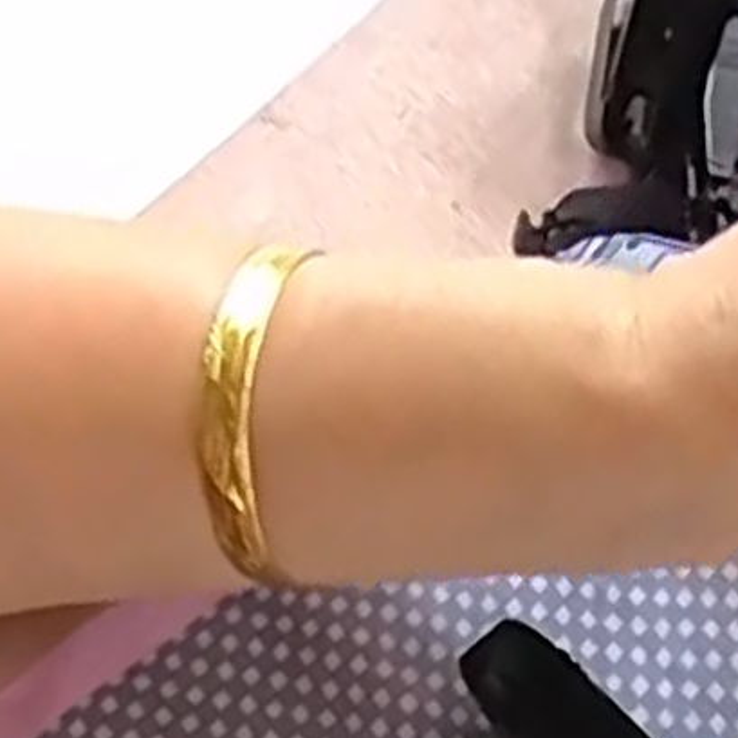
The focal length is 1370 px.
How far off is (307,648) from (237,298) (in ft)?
0.251

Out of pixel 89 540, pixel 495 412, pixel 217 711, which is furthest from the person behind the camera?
pixel 217 711

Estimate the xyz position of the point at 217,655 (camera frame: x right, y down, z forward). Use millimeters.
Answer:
(-28, 53, 252)

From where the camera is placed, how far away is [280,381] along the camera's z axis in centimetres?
19.6

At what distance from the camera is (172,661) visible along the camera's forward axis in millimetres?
253

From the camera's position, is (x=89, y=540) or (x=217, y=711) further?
(x=217, y=711)

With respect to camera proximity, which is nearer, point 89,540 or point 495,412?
point 495,412

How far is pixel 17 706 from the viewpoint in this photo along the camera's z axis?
0.255 m

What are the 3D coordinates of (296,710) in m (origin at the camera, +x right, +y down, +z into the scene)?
(-0.013, 0.061, 0.245)

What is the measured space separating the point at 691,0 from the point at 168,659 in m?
0.162

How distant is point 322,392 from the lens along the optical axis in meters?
0.193

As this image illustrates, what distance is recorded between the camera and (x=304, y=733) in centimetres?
24.3

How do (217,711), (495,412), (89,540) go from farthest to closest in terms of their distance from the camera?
(217,711) > (89,540) > (495,412)

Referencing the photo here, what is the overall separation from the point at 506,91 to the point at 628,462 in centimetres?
15.2

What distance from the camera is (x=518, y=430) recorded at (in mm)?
182

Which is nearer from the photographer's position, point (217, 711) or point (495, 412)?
point (495, 412)

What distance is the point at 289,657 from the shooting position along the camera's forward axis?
0.250 metres

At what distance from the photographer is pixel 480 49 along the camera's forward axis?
313 mm

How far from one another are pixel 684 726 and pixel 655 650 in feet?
0.049

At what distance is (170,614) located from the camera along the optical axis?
0.256 metres

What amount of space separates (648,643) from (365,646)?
0.170 ft

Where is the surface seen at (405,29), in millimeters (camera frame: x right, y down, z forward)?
(9, -76, 318)

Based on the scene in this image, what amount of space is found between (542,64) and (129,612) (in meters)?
0.150
